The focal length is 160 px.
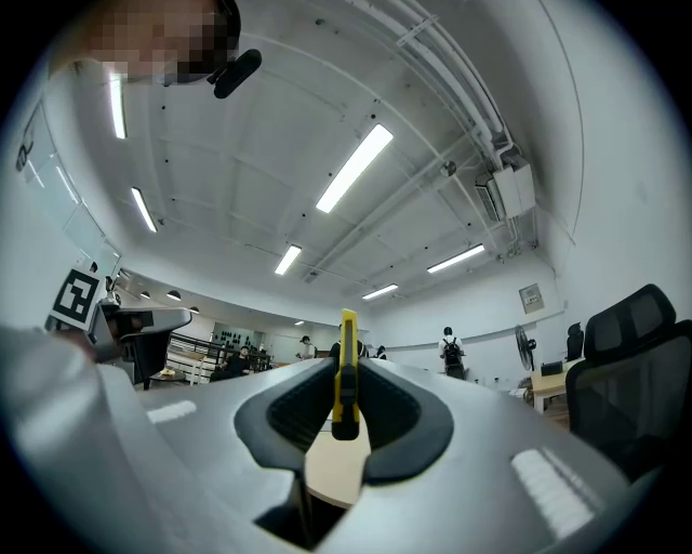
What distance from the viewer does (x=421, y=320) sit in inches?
186.67

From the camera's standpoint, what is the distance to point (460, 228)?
2952 mm

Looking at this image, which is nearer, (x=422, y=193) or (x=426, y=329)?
(x=422, y=193)

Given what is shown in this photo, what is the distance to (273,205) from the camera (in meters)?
2.93

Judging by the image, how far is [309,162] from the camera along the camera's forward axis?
7.235 feet

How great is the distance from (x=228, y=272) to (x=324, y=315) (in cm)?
320.9

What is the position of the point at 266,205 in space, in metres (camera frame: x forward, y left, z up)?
(2.929, 1.600, 1.441)

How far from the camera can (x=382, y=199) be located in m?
2.69

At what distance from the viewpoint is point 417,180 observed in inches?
87.10

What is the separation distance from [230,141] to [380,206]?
2677 millimetres

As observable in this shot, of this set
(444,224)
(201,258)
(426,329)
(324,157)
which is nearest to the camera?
(324,157)

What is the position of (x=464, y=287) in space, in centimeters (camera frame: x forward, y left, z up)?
(388.5, -321.8, -28.4)

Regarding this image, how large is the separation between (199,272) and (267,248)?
198.4 centimetres

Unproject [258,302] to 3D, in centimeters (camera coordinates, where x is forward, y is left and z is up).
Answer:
(417.9, 242.1, -70.8)

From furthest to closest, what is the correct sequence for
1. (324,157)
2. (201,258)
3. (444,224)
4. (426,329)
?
(426,329) > (201,258) > (444,224) > (324,157)

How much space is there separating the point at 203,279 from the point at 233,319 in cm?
407.3

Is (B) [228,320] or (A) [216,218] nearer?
(A) [216,218]

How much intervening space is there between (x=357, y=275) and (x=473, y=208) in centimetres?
341.0

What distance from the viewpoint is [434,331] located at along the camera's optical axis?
431.1 cm

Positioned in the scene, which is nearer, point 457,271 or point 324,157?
point 324,157

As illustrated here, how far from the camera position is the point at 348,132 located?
178.5 cm

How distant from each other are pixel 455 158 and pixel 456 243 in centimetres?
210.2

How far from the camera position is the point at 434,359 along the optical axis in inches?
161.45
